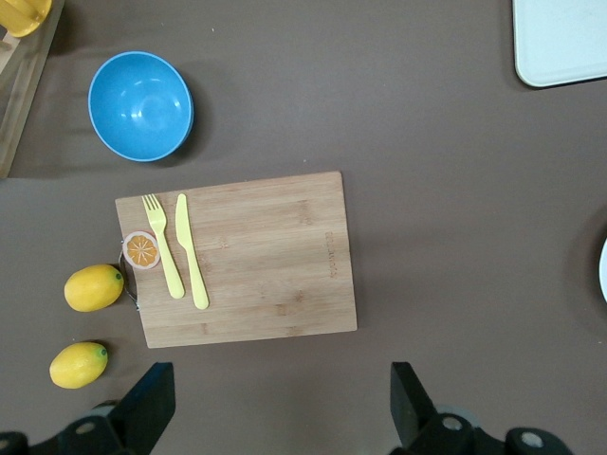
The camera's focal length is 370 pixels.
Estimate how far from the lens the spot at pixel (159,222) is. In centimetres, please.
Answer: 53.0 cm
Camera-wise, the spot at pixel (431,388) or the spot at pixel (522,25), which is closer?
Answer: the spot at pixel (522,25)
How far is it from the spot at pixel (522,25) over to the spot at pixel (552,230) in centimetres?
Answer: 27.9 cm
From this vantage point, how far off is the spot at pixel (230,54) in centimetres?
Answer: 50.0 cm
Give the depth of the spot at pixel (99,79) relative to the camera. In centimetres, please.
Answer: 46.4 cm
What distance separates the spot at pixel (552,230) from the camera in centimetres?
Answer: 51.9 cm
